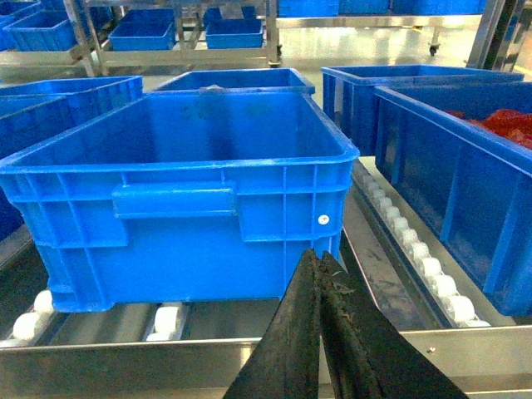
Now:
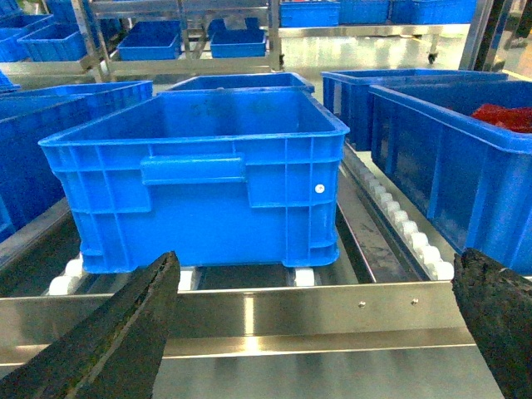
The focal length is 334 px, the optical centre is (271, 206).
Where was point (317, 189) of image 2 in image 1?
[321, 221]
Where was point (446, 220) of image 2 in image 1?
[462, 243]
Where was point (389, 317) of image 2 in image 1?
hidden
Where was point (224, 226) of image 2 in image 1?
[212, 262]
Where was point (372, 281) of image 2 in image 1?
hidden
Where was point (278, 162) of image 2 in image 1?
[275, 192]
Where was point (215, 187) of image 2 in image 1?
[202, 219]
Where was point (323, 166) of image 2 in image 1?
[328, 195]
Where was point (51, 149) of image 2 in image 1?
[6, 176]
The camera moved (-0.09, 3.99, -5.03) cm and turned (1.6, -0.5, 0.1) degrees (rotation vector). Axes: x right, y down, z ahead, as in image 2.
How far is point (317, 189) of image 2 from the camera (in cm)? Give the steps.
In image 1: (321, 221)
Lens distortion: small
Corrected for the turn = (321, 221) rotated by (-1.6, 0.5, -0.1) degrees = (324, 230)
Disparity in y = 230 − 189 = 41 px
Pixels from centre = 230 − 206 = 24 px
Depth = (focal length × move down − pixels from centre × move ahead) ÷ disparity = (334 × 3.99 − 24 × (-5.03)) ÷ 41 = (1332.66 − (-120.72)) ÷ 41 = 1453.38 ÷ 41 = 35.4 cm
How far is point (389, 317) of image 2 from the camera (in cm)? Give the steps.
In image 1: hidden, so can't triangulate
Estimated depth ≈ 35.5 cm
